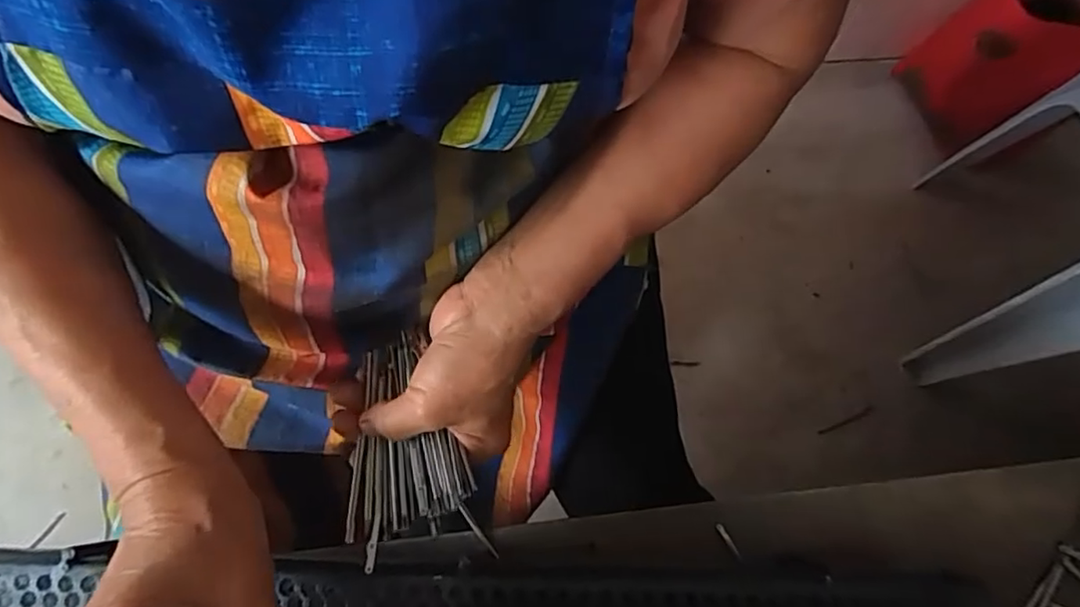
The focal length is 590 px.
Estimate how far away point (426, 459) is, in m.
0.31
